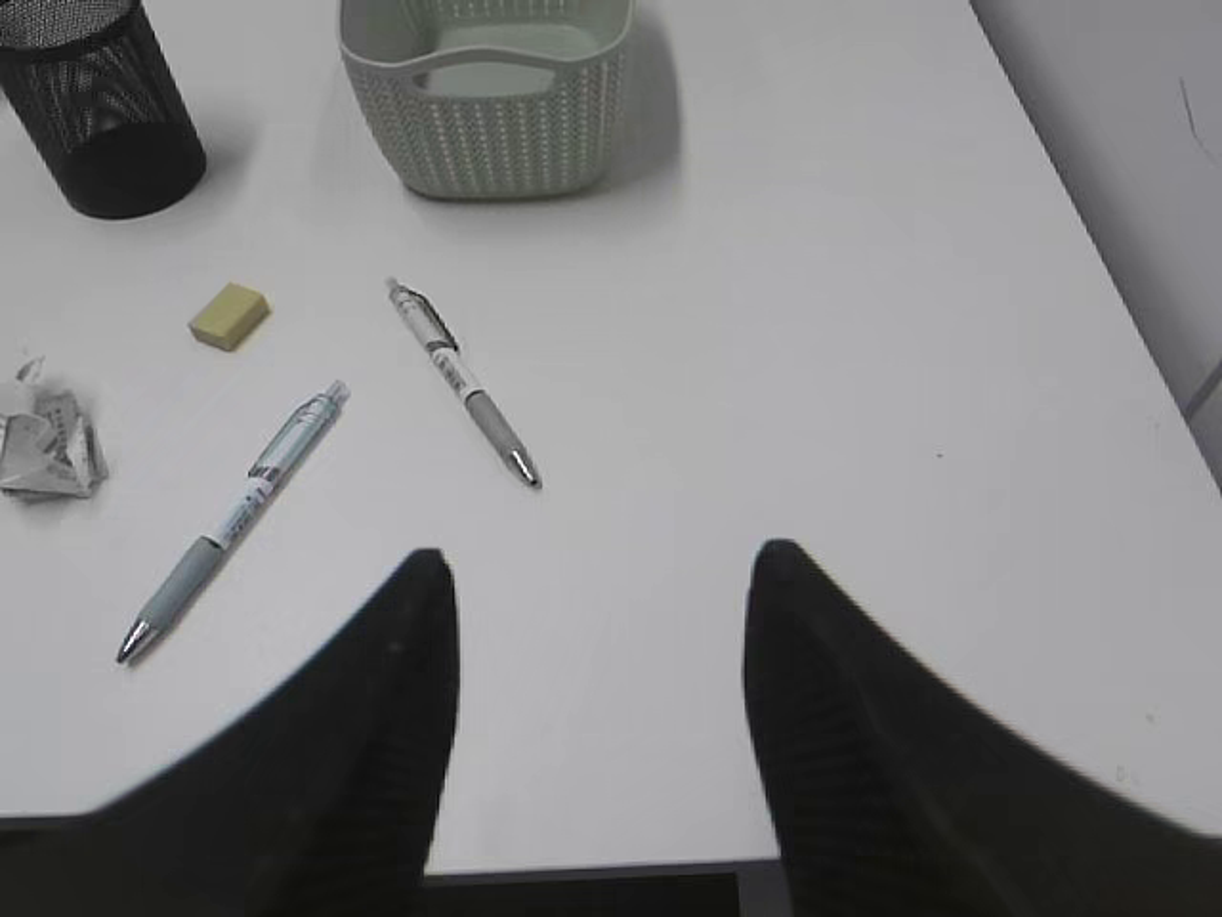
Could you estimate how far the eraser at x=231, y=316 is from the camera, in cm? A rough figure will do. 45
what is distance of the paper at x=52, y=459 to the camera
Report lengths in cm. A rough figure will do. 39
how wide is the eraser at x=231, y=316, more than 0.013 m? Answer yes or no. yes
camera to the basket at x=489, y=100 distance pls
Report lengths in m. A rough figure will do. 0.45
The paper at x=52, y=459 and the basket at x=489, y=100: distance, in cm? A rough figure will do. 25
